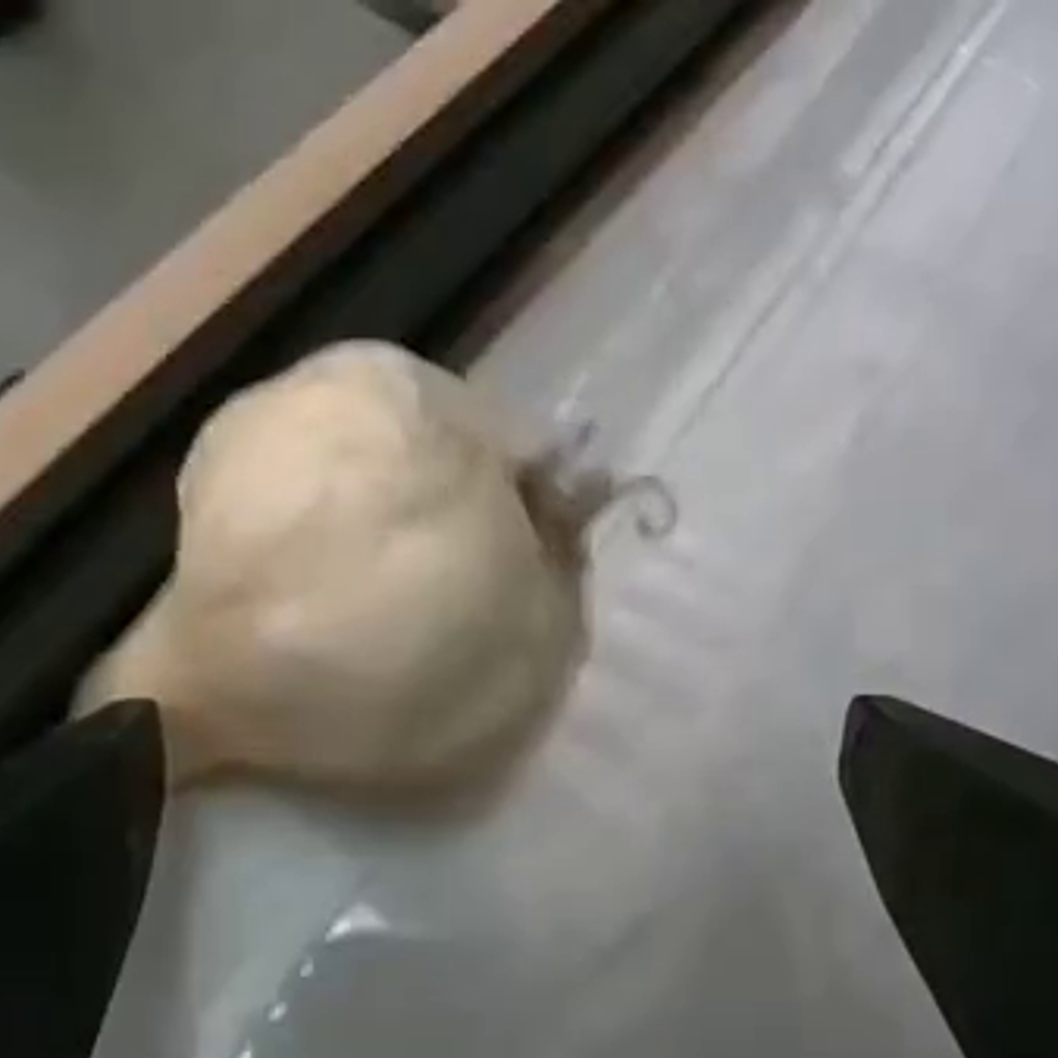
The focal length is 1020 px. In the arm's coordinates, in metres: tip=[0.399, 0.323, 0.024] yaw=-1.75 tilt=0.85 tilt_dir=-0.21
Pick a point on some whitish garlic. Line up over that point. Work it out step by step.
Whitish garlic: at (352, 580)
Spot straight below the gripper: (504, 751)
Error right in the image ~ -0.015 m
Error up in the image ~ 0.005 m
Image right, in the arm's axes = (cos(yaw), sin(yaw)) = (cos(-1.75), sin(-1.75)) = (-0.178, -0.984)
Image up, in the arm's axes = (-sin(yaw), cos(yaw)) = (0.984, -0.178)
Move = error right * image right + error up * image up = -0.015 * (-0.178, -0.984) + 0.005 * (0.984, -0.178) = (0.008, 0.014) m
Target = tip + move = (0.399, 0.323) + (0.008, 0.014) = (0.407, 0.337) m
Distance to move = sqrt(0.008**2 + 0.014**2) = 0.016 m
Lined up before the move (within 0.02 m)? 0.016 < 0.02, so yes
